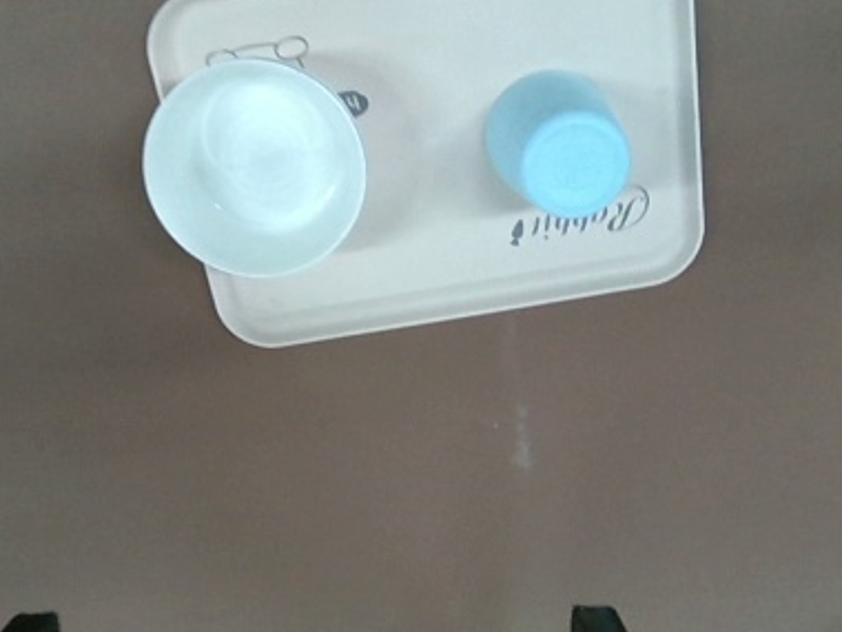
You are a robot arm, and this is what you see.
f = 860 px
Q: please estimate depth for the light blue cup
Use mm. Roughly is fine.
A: Roughly 426 mm.
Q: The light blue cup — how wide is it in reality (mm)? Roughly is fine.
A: Something like 67 mm.
